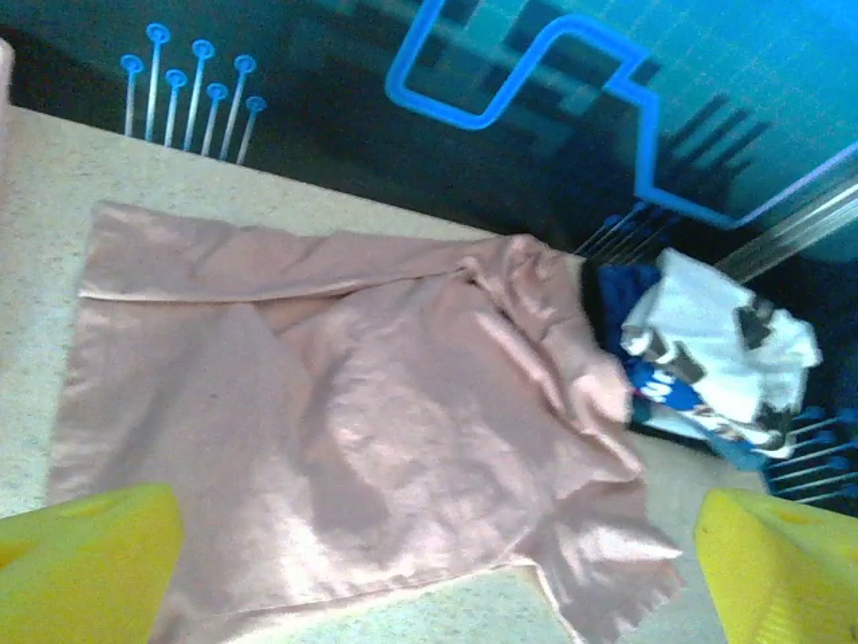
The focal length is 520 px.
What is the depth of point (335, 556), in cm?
42.5
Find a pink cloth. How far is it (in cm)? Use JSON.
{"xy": [370, 415], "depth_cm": 50.4}
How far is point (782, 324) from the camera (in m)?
0.650
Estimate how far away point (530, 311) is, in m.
0.682
